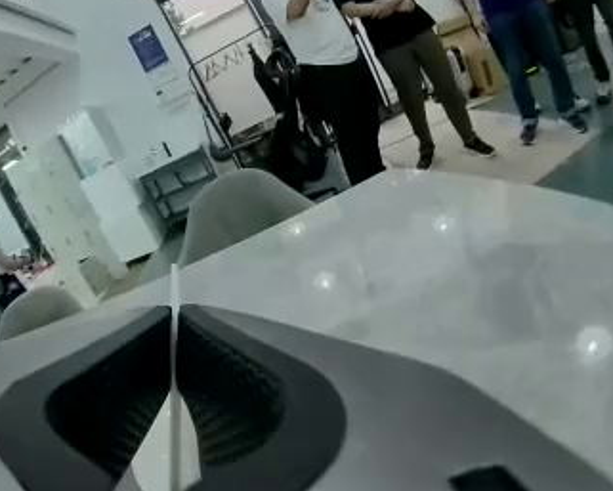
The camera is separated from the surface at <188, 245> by 78 cm.
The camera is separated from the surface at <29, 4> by 110 cm.
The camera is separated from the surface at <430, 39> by 159 cm.
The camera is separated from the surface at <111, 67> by 216 cm.
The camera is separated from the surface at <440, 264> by 33 cm.
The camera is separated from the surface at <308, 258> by 42 cm.
